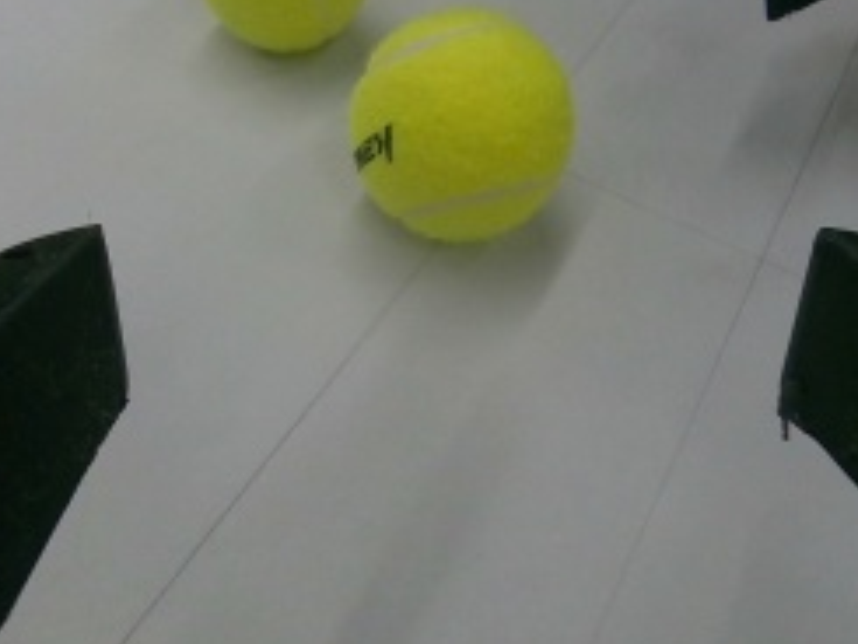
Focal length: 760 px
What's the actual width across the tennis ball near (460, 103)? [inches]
roughly 2.4 in

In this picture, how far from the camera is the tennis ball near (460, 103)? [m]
About 0.198 m from the camera.

